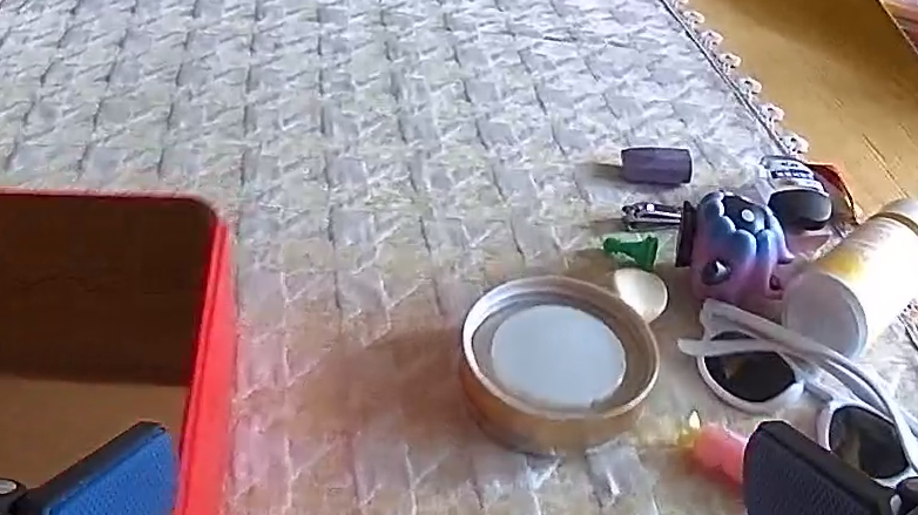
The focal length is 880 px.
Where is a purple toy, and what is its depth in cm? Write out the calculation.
Location: (736, 261)
Endpoints: (729, 302), (750, 200)
Size in pixels = sqrt((750 - 729)^2 + (302 - 200)^2) = 104 px
True size: about 4.6 cm
Distance = focal length * true size / size in pixels = 880 * 4.6 / 104 = 38.9 cm
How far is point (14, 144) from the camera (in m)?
0.43
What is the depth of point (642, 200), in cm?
45.3
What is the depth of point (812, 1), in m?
0.67
